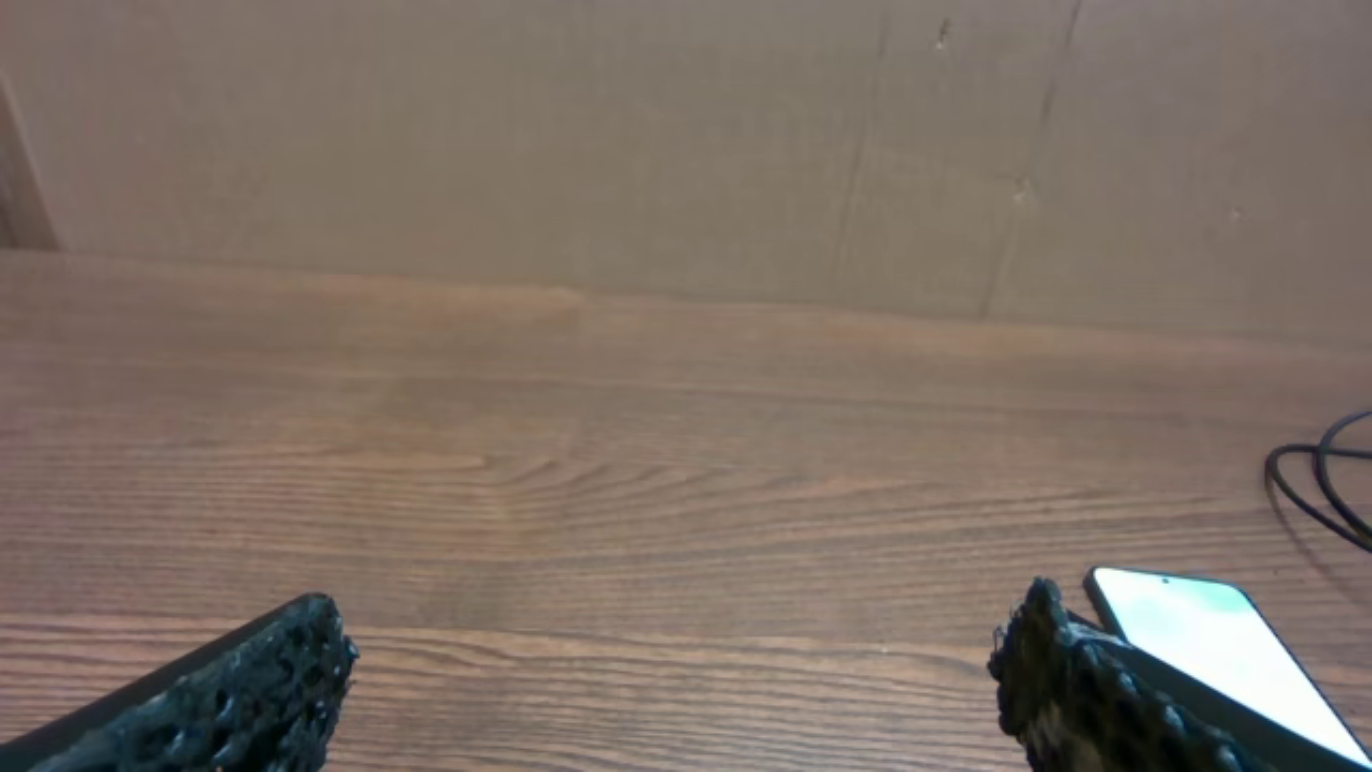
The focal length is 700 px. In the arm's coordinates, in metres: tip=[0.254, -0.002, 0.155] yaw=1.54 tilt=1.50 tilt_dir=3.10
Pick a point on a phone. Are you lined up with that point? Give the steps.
Phone: at (1188, 618)
Spot straight below the gripper: below the image
Offset right in the image ~ 0.252 m
Offset up in the image ~ 0.162 m
Image right, in the arm's axes = (cos(yaw), sin(yaw)) = (cos(1.54), sin(1.54)) = (0.031, 1.000)
Image up, in the arm's axes = (-sin(yaw), cos(yaw)) = (-1.000, 0.031)
Move = offset right * image right + offset up * image up = 0.252 * (0.031, 1.000) + 0.162 * (-1.000, 0.031) = (-0.154, 0.257) m
Goal = tip + move = (0.254, -0.002) + (-0.154, 0.257) = (0.100, 0.255) m
Length of the move = sqrt((-0.154)**2 + 0.257**2) = 0.300 m
Lined up (within 0.02 m)? 0.300 >= 0.02, so no
